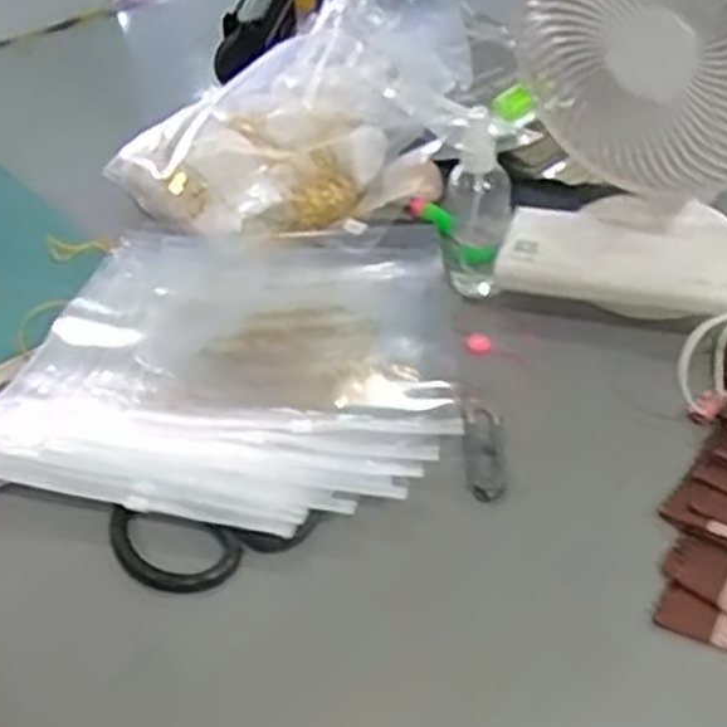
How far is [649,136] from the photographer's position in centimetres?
60.5

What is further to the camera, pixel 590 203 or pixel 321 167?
pixel 321 167

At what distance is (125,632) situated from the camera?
0.530 m

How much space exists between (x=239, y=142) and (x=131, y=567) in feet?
1.188

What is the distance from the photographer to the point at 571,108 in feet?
2.091

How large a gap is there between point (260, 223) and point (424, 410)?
23.6 cm

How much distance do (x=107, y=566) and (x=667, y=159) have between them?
1.352 ft

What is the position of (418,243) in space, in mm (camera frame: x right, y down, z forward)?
(39, -86, 704)

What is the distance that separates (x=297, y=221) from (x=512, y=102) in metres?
0.234

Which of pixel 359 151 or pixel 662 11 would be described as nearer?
pixel 662 11

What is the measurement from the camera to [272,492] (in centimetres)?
53.5

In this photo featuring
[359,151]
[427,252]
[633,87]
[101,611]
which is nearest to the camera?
[101,611]

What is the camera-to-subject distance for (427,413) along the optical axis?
0.594 metres

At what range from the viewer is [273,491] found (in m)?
0.535

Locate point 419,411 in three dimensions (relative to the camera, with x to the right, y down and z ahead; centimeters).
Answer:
(3.4, 2.9, 59.4)

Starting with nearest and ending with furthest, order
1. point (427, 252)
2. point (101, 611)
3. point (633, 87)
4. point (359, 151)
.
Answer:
1. point (101, 611)
2. point (633, 87)
3. point (427, 252)
4. point (359, 151)

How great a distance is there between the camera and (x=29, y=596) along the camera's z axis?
543mm

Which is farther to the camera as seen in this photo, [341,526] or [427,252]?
[427,252]

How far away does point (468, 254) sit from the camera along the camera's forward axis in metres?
0.701

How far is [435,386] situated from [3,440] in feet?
0.839

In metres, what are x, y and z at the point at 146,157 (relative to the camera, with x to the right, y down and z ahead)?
(-0.180, -0.171, 0.829)

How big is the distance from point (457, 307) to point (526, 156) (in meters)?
0.166

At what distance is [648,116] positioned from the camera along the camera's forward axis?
0.600 metres
